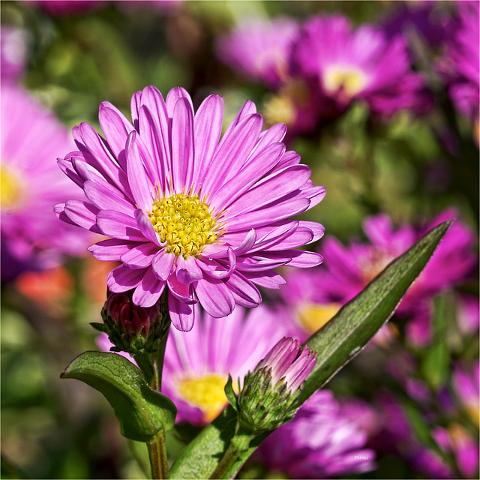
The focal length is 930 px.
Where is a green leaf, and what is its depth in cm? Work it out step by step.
Pixel: (328, 354)
Opposite edges: (175, 478), (449, 223)
Size in the image = √((449 - 175)² + (478 - 223)²) = 374 px
Physical size ≈ 4.8 cm
Distance = focal length × physical size / size in the image = 930 × 4.8 / 374 = 11.9 cm
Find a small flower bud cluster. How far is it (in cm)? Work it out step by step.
Pixel: (273, 387)
Opposite edges: (244, 427), (304, 346)
Size in the image = √((304 - 244)² + (427 - 346)²) = 101 px
Physical size ≈ 1.2 cm
Distance = focal length × physical size / size in the image = 930 × 1.2 / 101 = 11.0 cm
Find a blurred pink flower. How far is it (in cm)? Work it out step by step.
Pixel: (358, 67)
Opposite edges: (298, 40), (425, 97)
Size in the image = √((425 - 298)² + (97 - 40)²) = 139 px
Physical size ≈ 3.2 cm
Distance = focal length × physical size / size in the image = 930 × 3.2 / 139 = 21.4 cm
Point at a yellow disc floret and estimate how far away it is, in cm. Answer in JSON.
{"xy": [184, 223], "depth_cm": 12.7}
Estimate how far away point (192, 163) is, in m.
0.12
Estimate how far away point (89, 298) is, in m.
0.25
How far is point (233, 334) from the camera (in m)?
0.16
